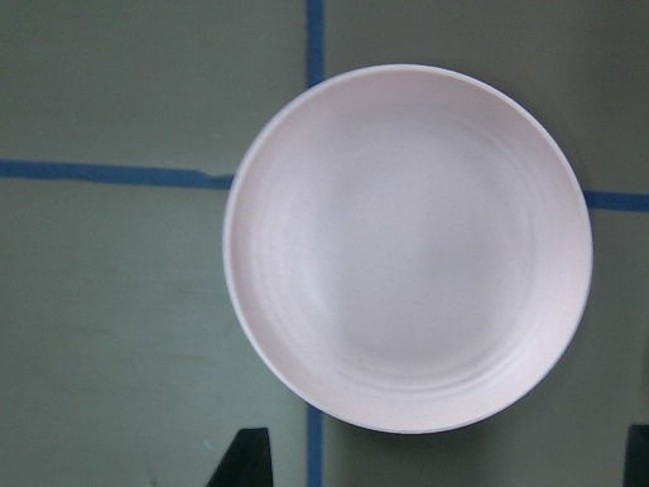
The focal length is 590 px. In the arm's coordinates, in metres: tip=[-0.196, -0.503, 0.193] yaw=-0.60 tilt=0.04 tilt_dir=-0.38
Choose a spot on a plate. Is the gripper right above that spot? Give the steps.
Plate: pixel (409, 249)
Where the gripper would land: (418, 303)
Error right in the picture ≈ -0.004 m
Error up in the picture ≈ 0.032 m
Picture right, in the arm's axes = (cos(yaw), sin(yaw)) = (cos(-0.60), sin(-0.60)) = (0.825, -0.565)
Picture up, in the arm's axes = (-sin(yaw), cos(yaw)) = (0.565, 0.825)
Move = error right × picture right + error up × picture up = -0.004 × (0.825, -0.565) + 0.032 × (0.565, 0.825) = (0.015, 0.029) m
Target = tip + move = (-0.196, -0.503) + (0.015, 0.029) = (-0.181, -0.474) m
Distance to move = √(0.015² + 0.029²) = 0.033 m
Lined up (within 0.02 m)? 0.033 ≥ 0.02, so no
